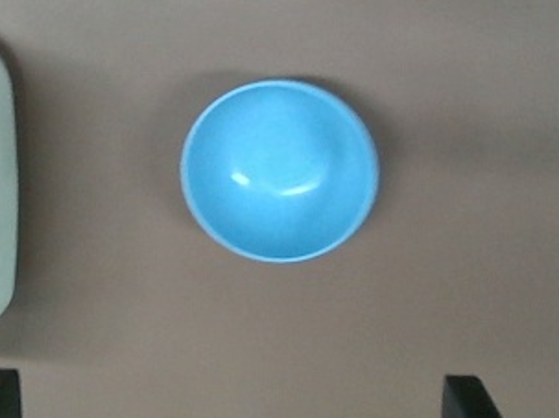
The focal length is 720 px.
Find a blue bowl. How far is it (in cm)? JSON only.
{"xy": [279, 155], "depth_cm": 54.6}
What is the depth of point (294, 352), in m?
0.608
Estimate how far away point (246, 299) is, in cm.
59.5
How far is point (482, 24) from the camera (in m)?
0.508
